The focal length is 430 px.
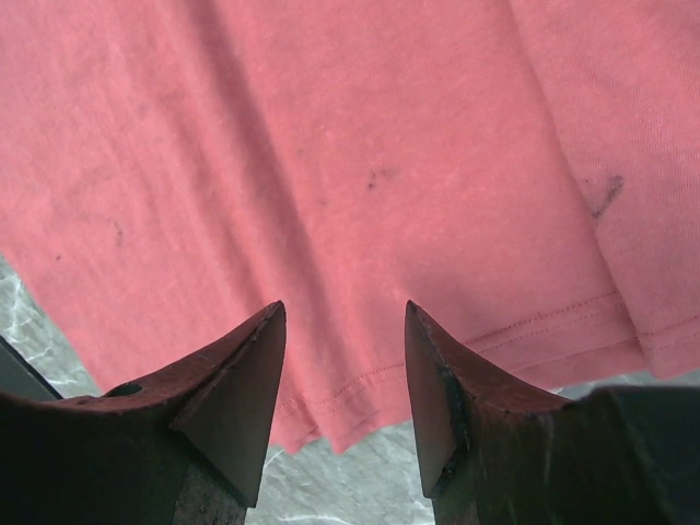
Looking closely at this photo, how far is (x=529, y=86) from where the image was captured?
0.15 m

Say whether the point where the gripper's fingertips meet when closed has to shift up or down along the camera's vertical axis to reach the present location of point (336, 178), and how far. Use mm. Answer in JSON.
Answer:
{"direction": "up", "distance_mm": 54}

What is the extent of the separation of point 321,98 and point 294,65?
0.02m

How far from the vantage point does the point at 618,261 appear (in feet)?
0.54

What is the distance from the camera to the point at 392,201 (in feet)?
0.60

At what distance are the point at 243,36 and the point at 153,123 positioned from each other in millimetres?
65

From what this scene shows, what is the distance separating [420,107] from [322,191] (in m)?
0.06

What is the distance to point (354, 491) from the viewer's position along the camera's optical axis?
0.25 m

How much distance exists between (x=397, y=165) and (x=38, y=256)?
23.8 cm

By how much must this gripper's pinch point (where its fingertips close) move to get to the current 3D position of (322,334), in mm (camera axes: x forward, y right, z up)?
(70, -13, -19)

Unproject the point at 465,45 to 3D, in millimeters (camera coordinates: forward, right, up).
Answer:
(156, 39, 78)

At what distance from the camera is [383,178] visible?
0.599 ft

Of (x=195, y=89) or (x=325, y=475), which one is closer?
(x=195, y=89)

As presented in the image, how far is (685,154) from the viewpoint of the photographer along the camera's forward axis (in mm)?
146

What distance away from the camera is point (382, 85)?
0.557ft

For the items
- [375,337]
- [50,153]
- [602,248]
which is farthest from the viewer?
[50,153]

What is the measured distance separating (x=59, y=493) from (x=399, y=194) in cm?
15.5

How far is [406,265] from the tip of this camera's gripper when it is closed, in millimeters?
53

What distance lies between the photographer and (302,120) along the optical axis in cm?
18.5

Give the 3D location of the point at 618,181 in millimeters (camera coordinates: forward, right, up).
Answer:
(155, 94, 29)

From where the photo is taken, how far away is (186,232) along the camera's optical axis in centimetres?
22.5

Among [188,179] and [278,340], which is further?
[188,179]

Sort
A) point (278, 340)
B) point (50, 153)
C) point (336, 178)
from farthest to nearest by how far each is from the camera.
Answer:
point (50, 153) → point (336, 178) → point (278, 340)

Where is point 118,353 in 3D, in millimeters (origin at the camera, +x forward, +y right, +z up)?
(275, -155, -60)

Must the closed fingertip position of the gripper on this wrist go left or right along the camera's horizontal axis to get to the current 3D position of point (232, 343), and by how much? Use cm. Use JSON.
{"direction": "left", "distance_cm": 2.5}

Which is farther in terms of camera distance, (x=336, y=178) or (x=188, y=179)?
(x=188, y=179)

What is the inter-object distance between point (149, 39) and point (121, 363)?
0.644 feet
